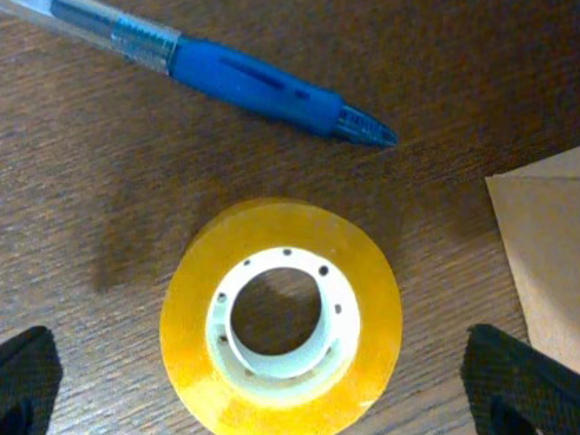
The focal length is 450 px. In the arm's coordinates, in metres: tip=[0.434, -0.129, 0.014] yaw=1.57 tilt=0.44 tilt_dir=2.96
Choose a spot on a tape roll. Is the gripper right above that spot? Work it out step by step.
Tape roll: pixel (298, 394)
Where the gripper would land: (255, 316)
Offset right in the picture ≈ 0.008 m
Offset up in the picture ≈ -0.013 m
Picture right, in the arm's axes = (cos(yaw), sin(yaw)) = (cos(1.57), sin(1.57)) = (0.001, 1.000)
Picture up, in the arm's axes = (-sin(yaw), cos(yaw)) = (-1.000, 0.001)
Move = offset right × picture right + offset up × picture up = 0.008 × (0.001, 1.000) + (-0.013) × (-1.000, 0.001) = (0.013, 0.008) m
Goal = tip + move = (0.434, -0.129) + (0.013, 0.008) = (0.447, -0.121) m
Distance to move = √(0.013² + 0.008²) = 0.015 m
Lined up (within 0.02 m)? 0.015 < 0.02, so yes
